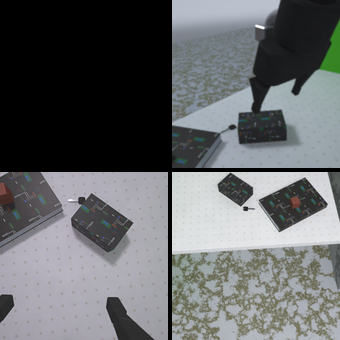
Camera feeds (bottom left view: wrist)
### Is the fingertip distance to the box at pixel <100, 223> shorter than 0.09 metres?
No.

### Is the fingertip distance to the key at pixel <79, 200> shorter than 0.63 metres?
Yes.

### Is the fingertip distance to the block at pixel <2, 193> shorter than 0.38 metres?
Yes.

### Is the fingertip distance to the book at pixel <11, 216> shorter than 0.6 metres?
Yes.

